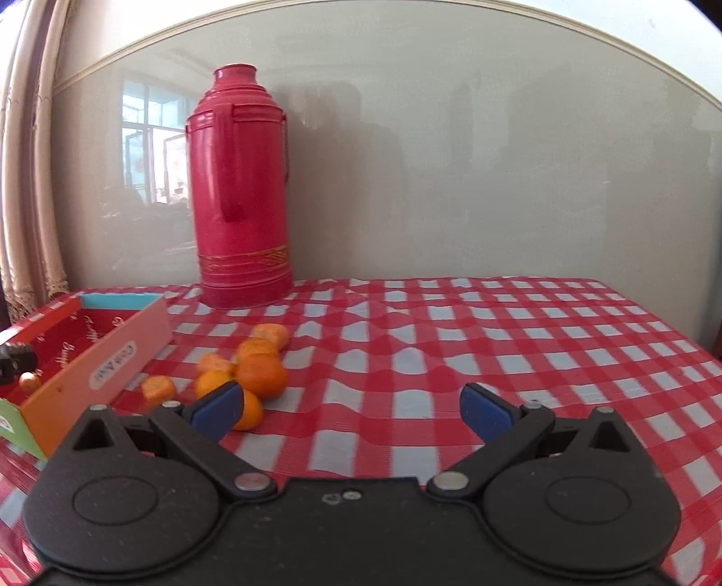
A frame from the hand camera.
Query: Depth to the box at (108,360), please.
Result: 9.4 inches
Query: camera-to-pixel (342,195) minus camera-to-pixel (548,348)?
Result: 9.0 inches
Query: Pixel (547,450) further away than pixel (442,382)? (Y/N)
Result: N
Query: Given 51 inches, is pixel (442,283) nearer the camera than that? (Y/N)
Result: Y
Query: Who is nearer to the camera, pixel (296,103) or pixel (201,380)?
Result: pixel (201,380)
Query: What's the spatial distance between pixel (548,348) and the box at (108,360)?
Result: 17.1 inches
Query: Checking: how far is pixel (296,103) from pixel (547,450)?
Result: 23.1 inches
